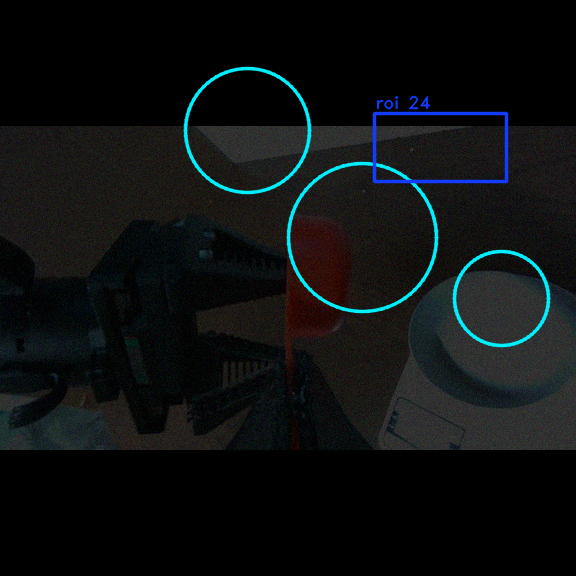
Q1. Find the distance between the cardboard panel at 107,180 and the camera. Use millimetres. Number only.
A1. 709

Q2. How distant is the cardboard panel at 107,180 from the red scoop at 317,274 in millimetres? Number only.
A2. 800

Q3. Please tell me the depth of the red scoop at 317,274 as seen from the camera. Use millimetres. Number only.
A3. 97

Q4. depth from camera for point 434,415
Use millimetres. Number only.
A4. 294

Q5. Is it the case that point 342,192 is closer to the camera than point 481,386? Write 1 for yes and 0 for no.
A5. 0

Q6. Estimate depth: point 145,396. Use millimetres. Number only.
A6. 138

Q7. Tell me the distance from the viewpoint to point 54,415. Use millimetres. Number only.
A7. 764

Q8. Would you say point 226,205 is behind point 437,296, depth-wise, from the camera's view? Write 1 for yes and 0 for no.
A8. 1

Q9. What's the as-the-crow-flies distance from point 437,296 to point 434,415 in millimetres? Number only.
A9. 121

